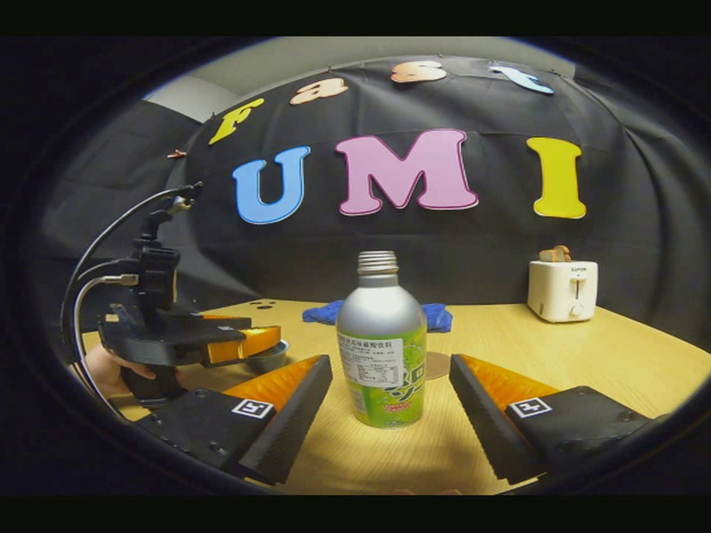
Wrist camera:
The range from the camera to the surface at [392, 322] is 15.1 cm.
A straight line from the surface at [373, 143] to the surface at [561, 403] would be 71.1 cm long.
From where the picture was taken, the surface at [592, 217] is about 41.2 cm away.
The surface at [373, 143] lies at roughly 59.3 cm from the camera.
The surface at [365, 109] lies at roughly 57.8 cm from the camera.
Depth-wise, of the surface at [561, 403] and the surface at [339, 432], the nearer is the surface at [561, 403].
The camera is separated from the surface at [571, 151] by 39.0 cm.
